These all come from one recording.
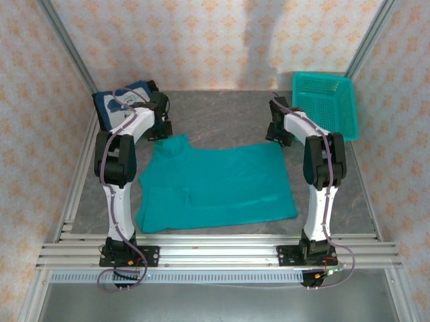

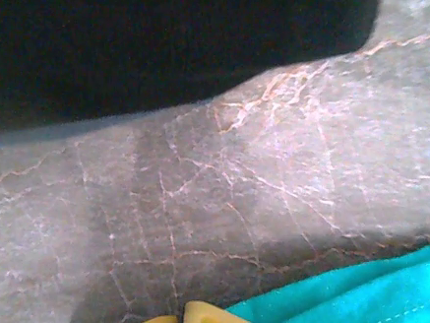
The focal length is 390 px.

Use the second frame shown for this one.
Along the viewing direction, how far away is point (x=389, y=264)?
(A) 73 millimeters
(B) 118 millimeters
(B) 118 millimeters
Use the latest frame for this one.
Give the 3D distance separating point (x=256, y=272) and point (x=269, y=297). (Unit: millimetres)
12 millimeters
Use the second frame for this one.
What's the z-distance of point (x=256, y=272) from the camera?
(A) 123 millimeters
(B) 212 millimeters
(A) 123 millimeters
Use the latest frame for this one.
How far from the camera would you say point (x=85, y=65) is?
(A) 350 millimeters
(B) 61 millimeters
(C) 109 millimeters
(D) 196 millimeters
(C) 109 millimeters
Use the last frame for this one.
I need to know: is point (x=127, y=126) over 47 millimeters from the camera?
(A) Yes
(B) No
(A) Yes
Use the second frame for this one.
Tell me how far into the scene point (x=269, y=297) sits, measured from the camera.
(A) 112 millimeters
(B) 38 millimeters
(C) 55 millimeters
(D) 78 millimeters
(A) 112 millimeters
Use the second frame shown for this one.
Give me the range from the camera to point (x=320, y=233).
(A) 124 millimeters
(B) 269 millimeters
(A) 124 millimeters
